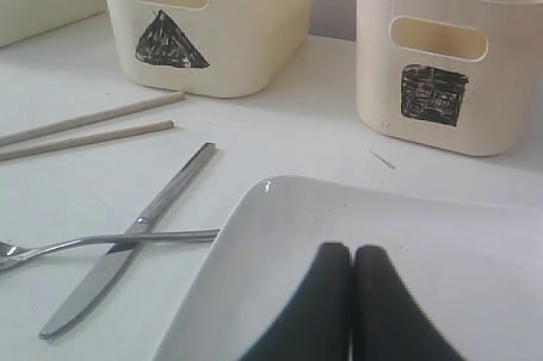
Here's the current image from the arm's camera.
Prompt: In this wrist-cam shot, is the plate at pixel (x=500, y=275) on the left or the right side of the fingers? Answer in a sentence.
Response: For the plate, it's right.

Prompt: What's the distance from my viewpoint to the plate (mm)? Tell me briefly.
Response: Approximately 380 mm.

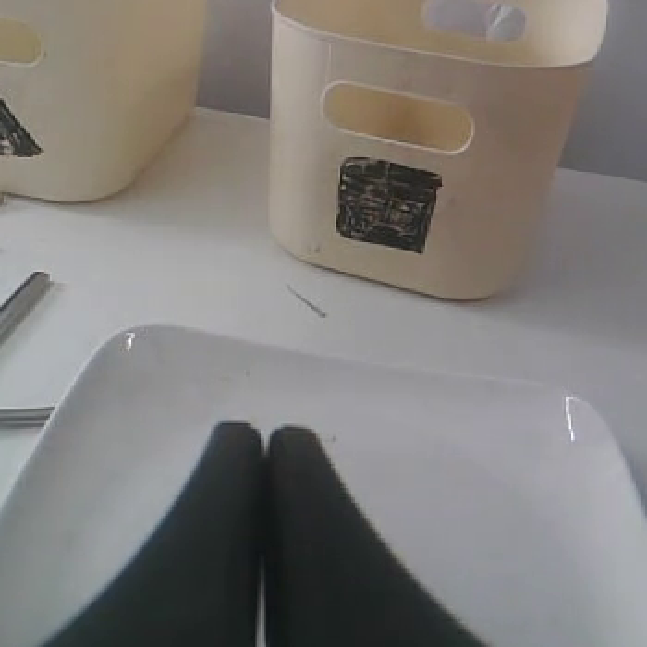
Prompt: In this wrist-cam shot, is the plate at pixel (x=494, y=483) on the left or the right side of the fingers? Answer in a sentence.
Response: For the plate, it's right.

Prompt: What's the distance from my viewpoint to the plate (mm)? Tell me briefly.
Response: Approximately 382 mm.

